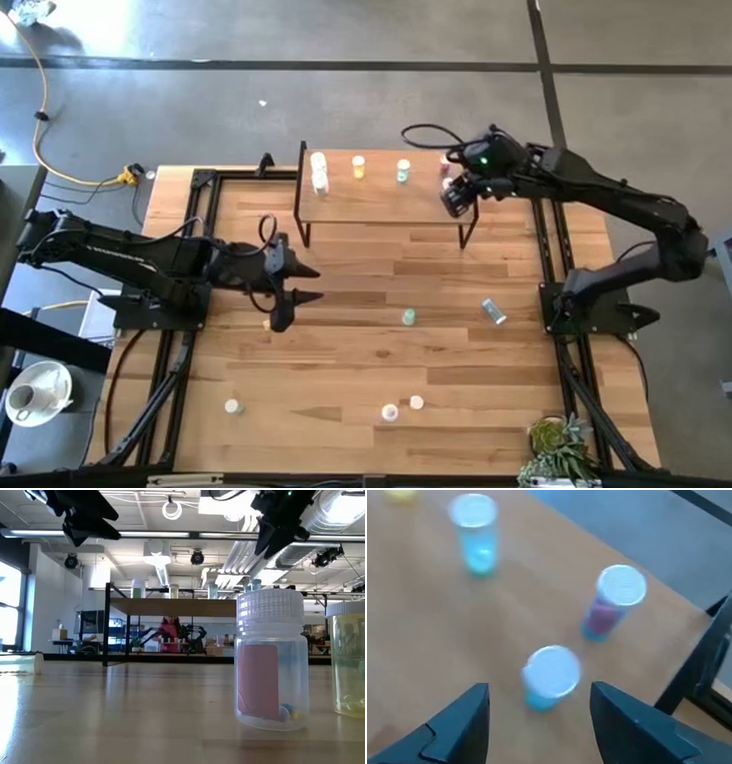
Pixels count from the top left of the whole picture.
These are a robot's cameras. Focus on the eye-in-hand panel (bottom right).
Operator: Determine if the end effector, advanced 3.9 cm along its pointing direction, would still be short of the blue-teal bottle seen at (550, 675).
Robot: Yep
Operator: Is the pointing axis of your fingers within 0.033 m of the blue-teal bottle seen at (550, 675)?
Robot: Yep
